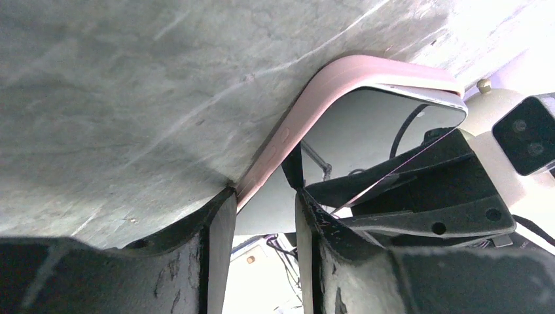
In the left-right direction, how far is the pink phone case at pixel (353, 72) from the fingers?
Right 3.1 centimetres.
How far into the scene is the pink phone case, counting from the camera?
9.3 centimetres.
